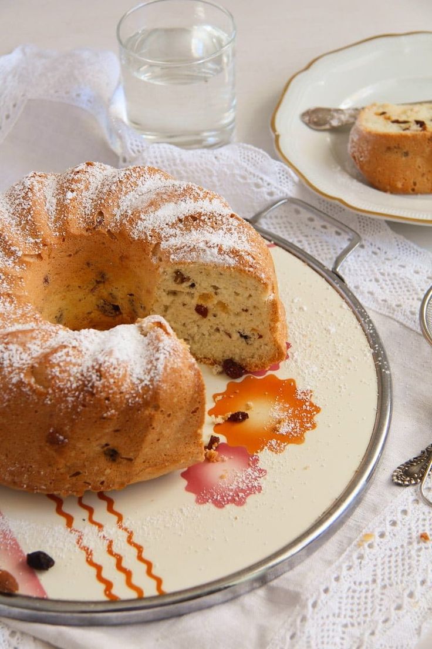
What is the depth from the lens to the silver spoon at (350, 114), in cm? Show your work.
Opposite edges: (302, 113), (431, 104)
Actual size across the line of sight ≈ 7.9 cm
Size in pixels = √((431 − 302)² + (113 − 104)²) = 129 px
Focal length ≈ 1810 px
Distance from the camera = focal length × actual size / size in pixels = 1810 × 7.9 / 129 = 110.8 cm
